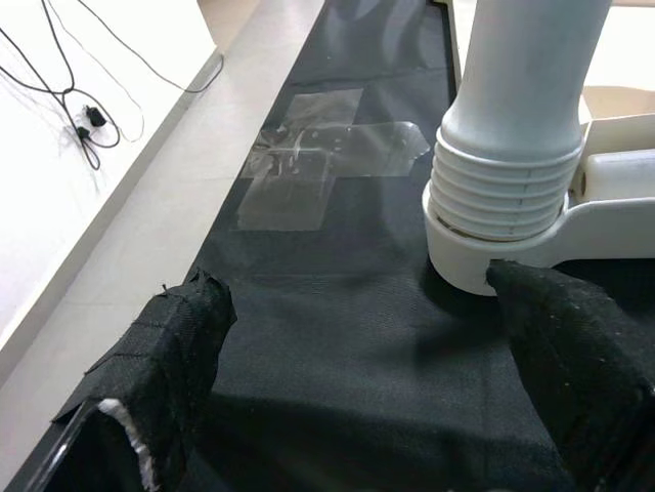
Tell which is farther away: the surface at [466, 251] or the surface at [383, 45].
The surface at [383, 45].

Which is closer to the camera if you compare the surface at [491, 129] and the surface at [391, 58]?
The surface at [491, 129].

Find which of the surface at [584, 363] and the surface at [580, 67] lies farther from the camera.
The surface at [580, 67].

Looking at this photo, what's the depth of the surface at [351, 79]?
Roughly 30.5 centimeters.

